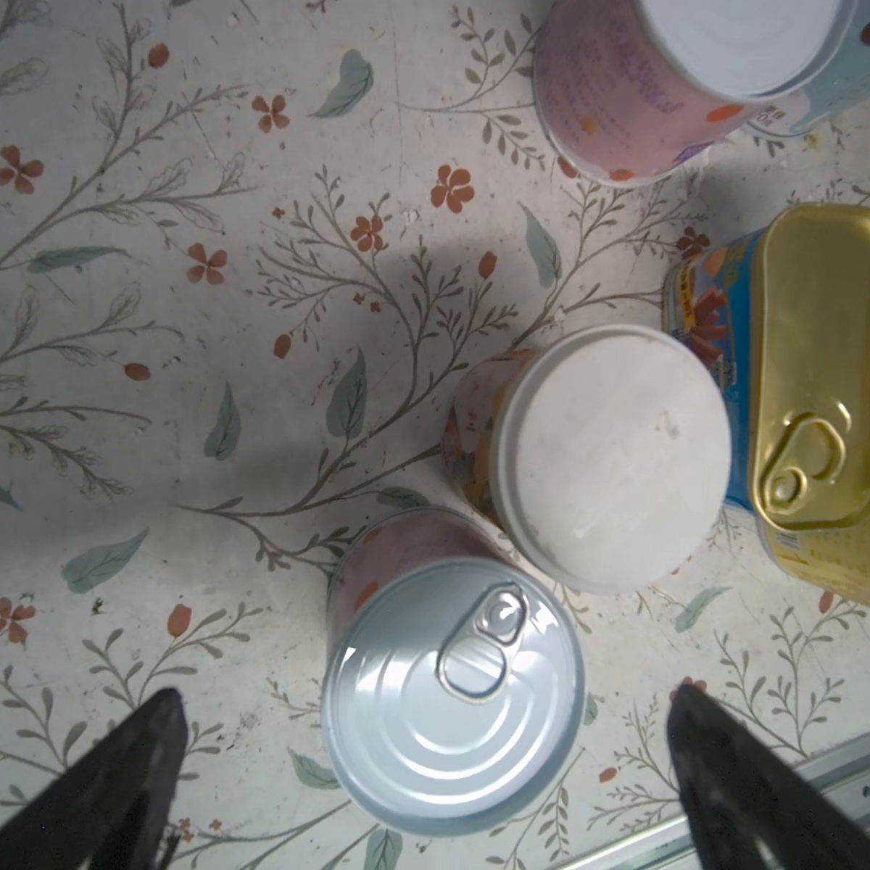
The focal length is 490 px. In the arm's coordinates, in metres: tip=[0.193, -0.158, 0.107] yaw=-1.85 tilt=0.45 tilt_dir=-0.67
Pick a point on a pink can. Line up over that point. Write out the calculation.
Pink can: pixel (652, 74)
Spot straight below the gripper: (394, 632)
Error right in the image ~ 0.074 m
Error up in the image ~ 0.143 m
Image right, in the arm's axes = (cos(yaw), sin(yaw)) = (cos(-1.85), sin(-1.85)) = (-0.276, -0.961)
Image up, in the arm's axes = (-sin(yaw), cos(yaw)) = (0.961, -0.276)
Move = error right * image right + error up * image up = 0.074 * (-0.276, -0.961) + 0.143 * (0.961, -0.276) = (0.117, -0.111) m
Goal = tip + move = (0.193, -0.158) + (0.117, -0.111) = (0.310, -0.269) m
Distance to move = sqrt(0.117**2 + (-0.111)**2) = 0.161 m
Lined up already (within 0.02 m)? 0.161 >= 0.02, so no
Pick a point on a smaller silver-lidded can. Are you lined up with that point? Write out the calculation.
Smaller silver-lidded can: pixel (454, 690)
Spot straight below the gripper: (394, 632)
Error right in the image ~ 0.016 m
Error up in the image ~ -0.017 m
Image right, in the arm's axes = (cos(yaw), sin(yaw)) = (cos(-1.85), sin(-1.85)) = (-0.276, -0.961)
Image up, in the arm's axes = (-sin(yaw), cos(yaw)) = (0.961, -0.276)
Move = error right * image right + error up * image up = 0.016 * (-0.276, -0.961) + (-0.017) * (0.961, -0.276) = (-0.021, -0.011) m
Goal = tip + move = (0.193, -0.158) + (-0.021, -0.011) = (0.172, -0.169) m
Distance to move = sqrt((-0.021)**2 + (-0.011)**2) = 0.024 m
Lined up (within 0.02 m)? 0.024 >= 0.02, so no
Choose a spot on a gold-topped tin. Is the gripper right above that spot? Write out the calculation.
Gold-topped tin: pixel (779, 306)
Spot straight below the gripper: (394, 632)
Error right in the image ~ 0.126 m
Error up in the image ~ 0.085 m
Image right, in the arm's axes = (cos(yaw), sin(yaw)) = (cos(-1.85), sin(-1.85)) = (-0.276, -0.961)
Image up, in the arm's axes = (-sin(yaw), cos(yaw)) = (0.961, -0.276)
Move = error right * image right + error up * image up = 0.126 * (-0.276, -0.961) + 0.085 * (0.961, -0.276) = (0.047, -0.145) m
Goal = tip + move = (0.193, -0.158) + (0.047, -0.145) = (0.240, -0.303) m
Distance to move = sqrt(0.047**2 + (-0.145)**2) = 0.152 m
Lined up (within 0.02 m)? 0.152 >= 0.02, so no
